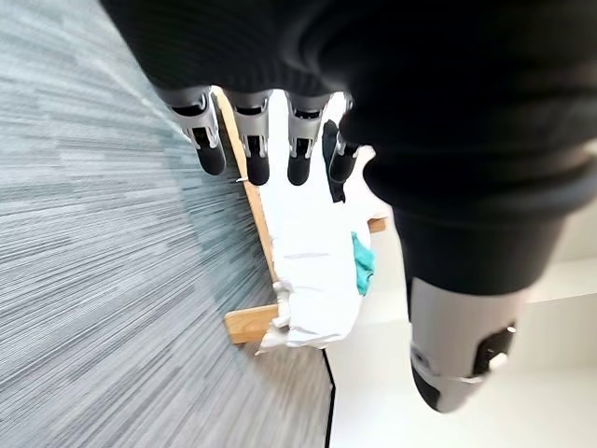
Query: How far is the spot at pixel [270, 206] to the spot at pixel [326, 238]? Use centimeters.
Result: I'd say 22.7 cm.
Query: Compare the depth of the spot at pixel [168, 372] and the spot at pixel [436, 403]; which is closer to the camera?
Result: Looks like the spot at pixel [436, 403].
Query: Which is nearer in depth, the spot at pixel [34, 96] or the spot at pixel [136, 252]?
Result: The spot at pixel [34, 96] sits closer.
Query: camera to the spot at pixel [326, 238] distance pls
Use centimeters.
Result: Somewhere near 101.9 cm.
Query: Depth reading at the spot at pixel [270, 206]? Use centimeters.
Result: The depth is 101.2 cm.
